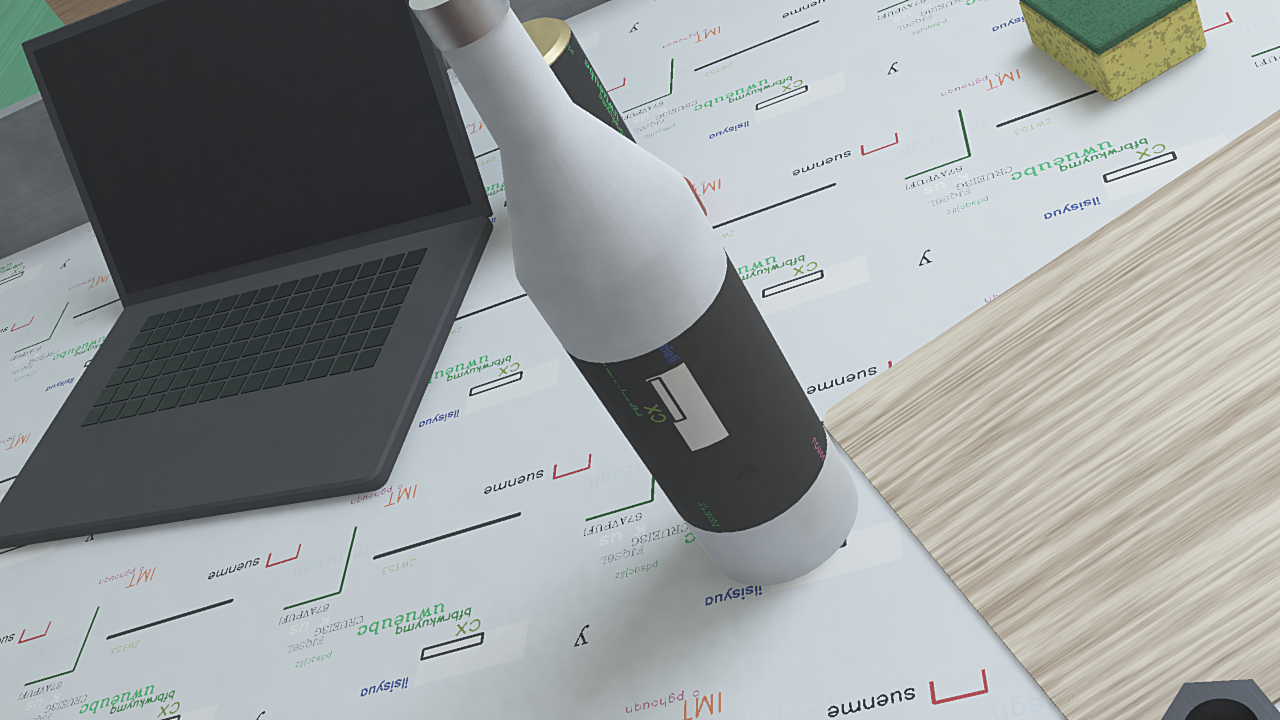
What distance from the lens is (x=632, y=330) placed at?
1.769 ft

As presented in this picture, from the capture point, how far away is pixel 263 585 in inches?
31.86

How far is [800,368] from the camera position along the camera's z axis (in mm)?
732

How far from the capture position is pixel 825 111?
2.908 feet

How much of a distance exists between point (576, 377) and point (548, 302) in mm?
274

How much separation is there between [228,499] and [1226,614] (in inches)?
22.65

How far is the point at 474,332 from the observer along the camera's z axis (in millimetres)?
892

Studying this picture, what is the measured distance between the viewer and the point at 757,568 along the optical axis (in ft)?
2.075

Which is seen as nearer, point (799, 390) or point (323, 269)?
point (799, 390)

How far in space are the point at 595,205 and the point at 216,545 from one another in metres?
0.448

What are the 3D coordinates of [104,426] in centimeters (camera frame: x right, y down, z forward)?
(-37.5, 4.7, 99.9)

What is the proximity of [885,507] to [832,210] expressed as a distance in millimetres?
229

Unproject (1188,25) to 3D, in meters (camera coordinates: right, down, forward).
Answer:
(0.289, -0.176, 0.750)

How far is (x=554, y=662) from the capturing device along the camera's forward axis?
667mm

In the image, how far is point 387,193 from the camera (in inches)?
38.91

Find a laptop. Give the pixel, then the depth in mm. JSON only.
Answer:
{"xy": [251, 255], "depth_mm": 1053}

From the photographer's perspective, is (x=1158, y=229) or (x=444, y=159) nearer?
(x=1158, y=229)

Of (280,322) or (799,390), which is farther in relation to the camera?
(280,322)
